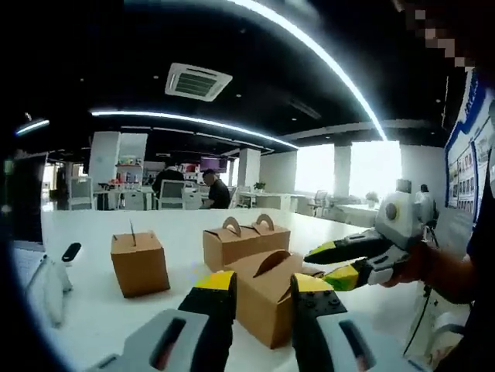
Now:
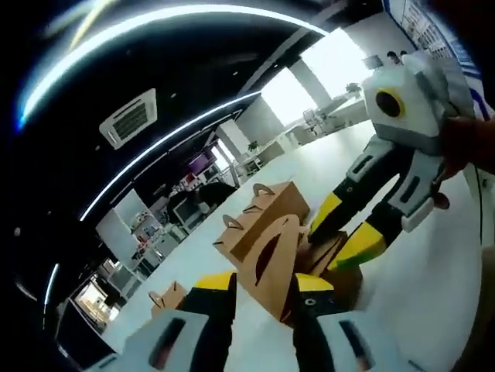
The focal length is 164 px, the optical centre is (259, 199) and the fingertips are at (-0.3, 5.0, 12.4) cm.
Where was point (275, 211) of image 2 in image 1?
[270, 242]
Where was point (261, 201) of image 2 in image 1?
[260, 228]
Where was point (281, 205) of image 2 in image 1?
[276, 240]
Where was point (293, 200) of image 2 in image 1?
[284, 244]
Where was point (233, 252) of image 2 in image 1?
[224, 246]
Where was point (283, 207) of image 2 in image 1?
[277, 243]
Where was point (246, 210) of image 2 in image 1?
[244, 227]
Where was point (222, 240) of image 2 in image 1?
[216, 233]
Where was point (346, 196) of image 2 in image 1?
[339, 246]
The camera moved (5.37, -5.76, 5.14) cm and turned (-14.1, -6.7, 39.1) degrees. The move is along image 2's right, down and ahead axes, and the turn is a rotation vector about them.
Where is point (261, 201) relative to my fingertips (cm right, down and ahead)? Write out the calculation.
Match in image 1: (260, 228)
Lens distortion: small
Without the rotation = (260, 228) rotated by (14.1, 6.7, -39.1) degrees = (283, 177)
Shift in y = 177 - 201 = -24 px
Pixels from centre = 177 - 199 = -22 px
Depth = (focal length × move down - pixels from centre × move ahead) / shift = (164 × (-5.76) - (-22) × 5.14) / (-24) = (-944.64 - (-113.08)) / (-24) = -831.56 / (-24) = 34.6 cm
Right of the camera ≈ 0.6 cm
Down from the camera ≈ 0.4 cm
Offset = (right, down, depth) - fingertips = (0.6, 0.4, 34.6) - (-0.3, 5.0, 12.4) = (0.9, -4.6, 22.2) cm
Between the fingers? no
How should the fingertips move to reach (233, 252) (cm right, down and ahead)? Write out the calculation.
Match in image 1: (224, 246)
Lens distortion: small
Without the rotation = (224, 246) rotated by (14.1, 6.7, -39.1) degrees = (266, 212)
Shift in y = 212 - 252 = -40 px
Pixels from centre = 212 - 199 = 13 px
Depth = (focal length × move down - pixels from centre × move ahead) / shift = (164 × (-5.76) - 13 × 5.14) / (-40) = (-944.64 - 66.82) / (-40) = -1011.46 / (-40) = 25.3 cm
Right of the camera ≈ -4.2 cm
Down from the camera ≈ 8.5 cm
Offset = (right, down, depth) - fingertips = (-4.2, 8.5, 25.3) - (-0.3, 5.0, 12.4) = (-3.9, 3.5, 12.9) cm
Between the fingers? no
